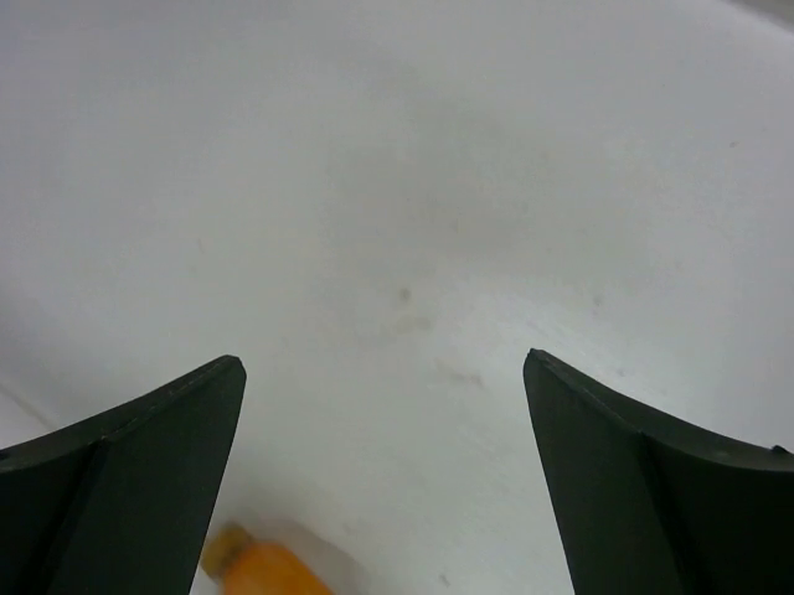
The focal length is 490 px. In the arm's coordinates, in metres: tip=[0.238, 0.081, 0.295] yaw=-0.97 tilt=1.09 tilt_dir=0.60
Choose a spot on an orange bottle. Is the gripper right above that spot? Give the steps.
Orange bottle: at (263, 572)
Going straight down, the gripper lands at: (394, 393)
Offset right in the image ~ -0.093 m
Offset up in the image ~ -0.128 m
Image right, in the arm's axes = (cos(yaw), sin(yaw)) = (cos(-0.97), sin(-0.97)) = (0.565, -0.825)
Image up, in the arm's axes = (-sin(yaw), cos(yaw)) = (0.825, 0.565)
Move = offset right * image right + offset up * image up = -0.093 * (0.565, -0.825) + (-0.128) * (0.825, 0.565) = (-0.158, 0.004) m
Target = tip + move = (0.238, 0.081) + (-0.158, 0.004) = (0.080, 0.085) m
Length of the move = sqrt((-0.158)**2 + 0.004**2) = 0.158 m
Lined up (within 0.02 m)? 0.158 >= 0.02, so no
